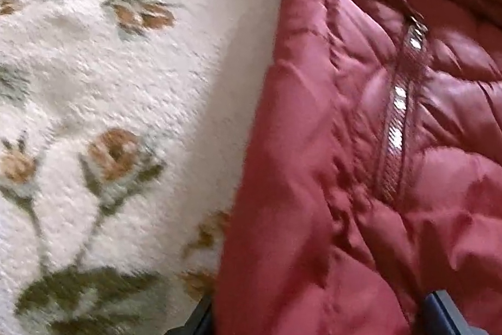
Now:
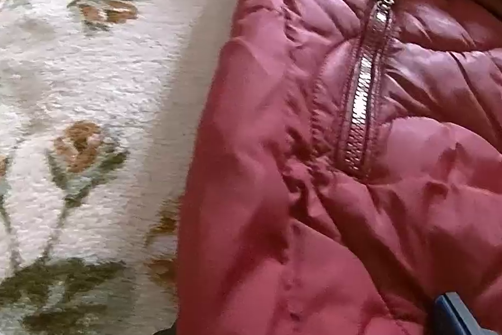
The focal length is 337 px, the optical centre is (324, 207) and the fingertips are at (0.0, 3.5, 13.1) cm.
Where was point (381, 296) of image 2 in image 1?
[407, 321]
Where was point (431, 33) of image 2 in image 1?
[461, 62]
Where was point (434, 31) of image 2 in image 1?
[464, 60]
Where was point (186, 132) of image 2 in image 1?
[222, 149]
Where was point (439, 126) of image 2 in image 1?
[467, 158]
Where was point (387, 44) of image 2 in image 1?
[420, 73]
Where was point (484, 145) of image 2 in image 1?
out of view
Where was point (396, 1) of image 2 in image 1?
[429, 28]
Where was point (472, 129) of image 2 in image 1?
[496, 161]
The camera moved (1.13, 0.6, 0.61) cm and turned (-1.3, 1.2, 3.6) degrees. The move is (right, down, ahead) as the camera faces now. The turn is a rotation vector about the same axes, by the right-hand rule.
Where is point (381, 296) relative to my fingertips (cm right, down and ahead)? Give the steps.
Same point in image 1: (407, 321)
Lens distortion: too large to triangulate
Estimated depth ≈ 10.4 cm
Right of the camera = (x − centre x) × depth / focal length = (381 − 324) × 10.4 / 337 = 1.8 cm
Down from the camera = (y − centre y) × depth / focal length = (296 − 207) × 10.4 / 337 = 2.7 cm
Offset = (right, down, depth) − fingertips = (1.8, 2.7, 10.4) − (0.0, 3.5, 13.1) = (1.8, -0.8, -2.7) cm
Is that point where the fingertips would close? maybe
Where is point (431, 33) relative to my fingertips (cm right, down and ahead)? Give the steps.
Same point in image 1: (461, 62)
Lens distortion: too large to triangulate
Estimated depth ≈ 18.0 cm
Right of the camera ≈ 6.6 cm
Down from the camera ≈ -10.7 cm
Offset = (right, down, depth) − fingertips = (6.6, -10.7, 18.0) − (0.0, 3.5, 13.1) = (6.6, -14.2, 4.9) cm
Is that point where the fingertips would close? no
